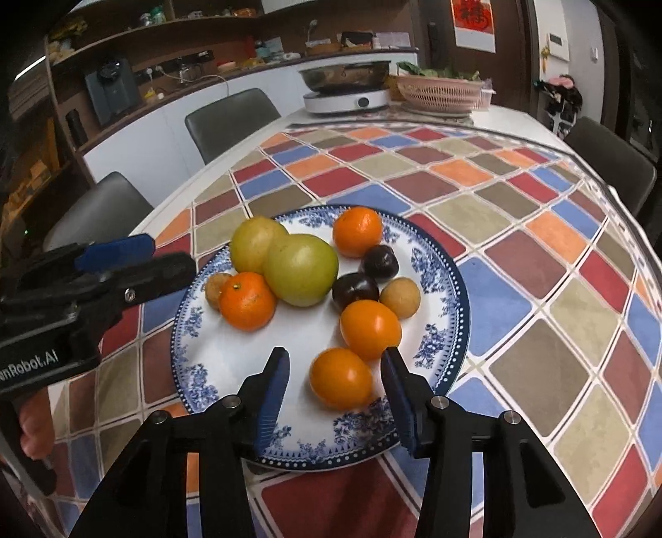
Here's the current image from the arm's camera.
Judging by the image, how wide do you think the orange is?
A. 2 centimetres
B. 5 centimetres
C. 3 centimetres

C

Looking at this photo, is the blue-and-white plate or the orange farther from where the picture was taken?
A. the orange
B. the blue-and-white plate

B

Work out how far the orange located at (341,383) is from the blue-and-white plate located at (445,273).
A. 40 centimetres
B. 78 centimetres
C. 10 centimetres
D. 20 centimetres

C

